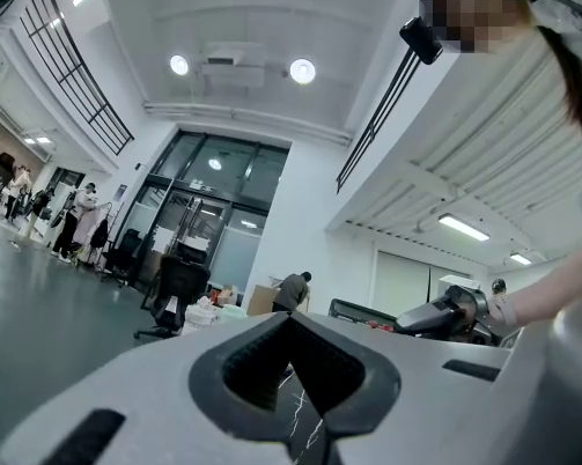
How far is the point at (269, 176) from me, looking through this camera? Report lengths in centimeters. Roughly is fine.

401

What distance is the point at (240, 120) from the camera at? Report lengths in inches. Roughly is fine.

155

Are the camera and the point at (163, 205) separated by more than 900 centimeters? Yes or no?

No

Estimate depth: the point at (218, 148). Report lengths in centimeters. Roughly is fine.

416

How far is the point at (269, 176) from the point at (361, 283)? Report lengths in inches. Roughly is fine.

123

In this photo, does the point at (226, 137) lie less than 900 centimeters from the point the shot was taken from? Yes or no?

Yes

